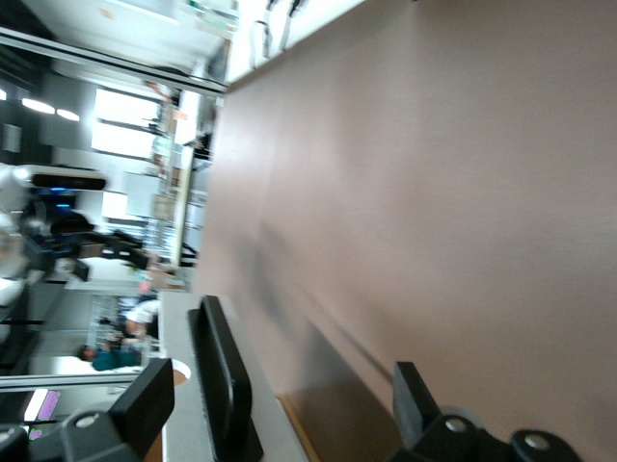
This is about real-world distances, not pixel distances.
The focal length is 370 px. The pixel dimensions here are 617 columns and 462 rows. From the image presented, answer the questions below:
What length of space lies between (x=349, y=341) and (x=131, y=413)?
298 mm

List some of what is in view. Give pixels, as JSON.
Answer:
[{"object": "handle", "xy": [224, 379]}]

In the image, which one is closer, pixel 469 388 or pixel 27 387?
pixel 469 388

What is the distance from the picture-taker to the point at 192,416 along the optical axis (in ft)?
0.785

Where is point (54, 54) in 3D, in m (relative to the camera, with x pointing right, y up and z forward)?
(-0.771, 0.537, 1.111)

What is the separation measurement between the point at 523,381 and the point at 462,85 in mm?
213

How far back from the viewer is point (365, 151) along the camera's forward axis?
0.406 meters

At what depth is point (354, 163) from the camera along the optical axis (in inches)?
16.77

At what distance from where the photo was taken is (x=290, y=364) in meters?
0.525

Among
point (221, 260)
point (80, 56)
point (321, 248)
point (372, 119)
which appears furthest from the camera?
point (80, 56)

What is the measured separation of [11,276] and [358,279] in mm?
465

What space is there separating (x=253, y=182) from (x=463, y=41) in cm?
58.2

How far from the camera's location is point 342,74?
479 mm

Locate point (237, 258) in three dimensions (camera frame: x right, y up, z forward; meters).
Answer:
(-0.170, -0.060, 0.867)

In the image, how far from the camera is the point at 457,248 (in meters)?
0.273

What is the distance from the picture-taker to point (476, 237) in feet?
0.847

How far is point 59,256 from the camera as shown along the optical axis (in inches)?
19.98

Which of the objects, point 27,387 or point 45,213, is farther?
point 27,387
